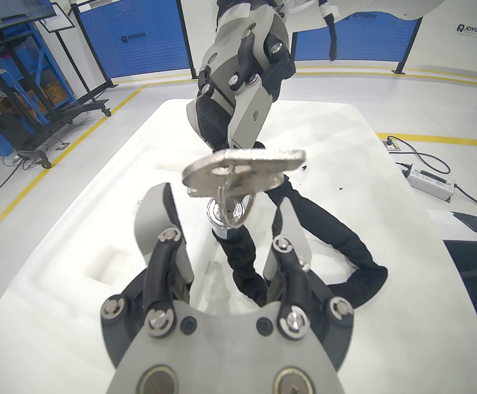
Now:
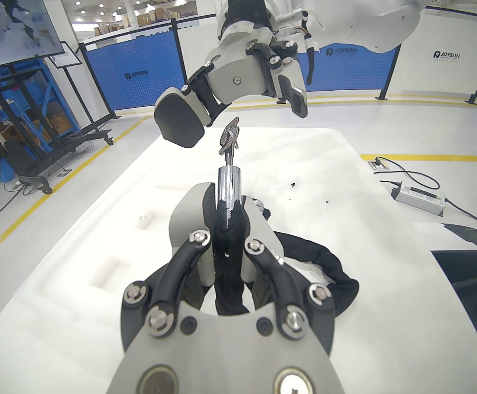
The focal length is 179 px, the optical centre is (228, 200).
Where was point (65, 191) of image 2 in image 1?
[64, 166]
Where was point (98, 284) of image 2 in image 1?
[95, 275]
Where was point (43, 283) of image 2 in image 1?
[38, 273]
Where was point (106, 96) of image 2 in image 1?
[102, 63]
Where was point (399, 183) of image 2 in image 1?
[410, 166]
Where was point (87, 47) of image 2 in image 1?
[80, 8]
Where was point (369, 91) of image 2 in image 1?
[386, 63]
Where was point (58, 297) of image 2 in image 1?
[53, 289]
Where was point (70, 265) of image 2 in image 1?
[65, 253]
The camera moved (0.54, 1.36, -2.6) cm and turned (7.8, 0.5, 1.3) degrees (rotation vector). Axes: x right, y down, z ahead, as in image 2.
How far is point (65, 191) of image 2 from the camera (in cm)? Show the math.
In image 1: (64, 166)
Lens distortion: too large to triangulate
Depth ~ 154.9 cm
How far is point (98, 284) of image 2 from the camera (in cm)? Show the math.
In image 1: (95, 275)
Lens distortion: too large to triangulate
Depth ~ 21.5 cm
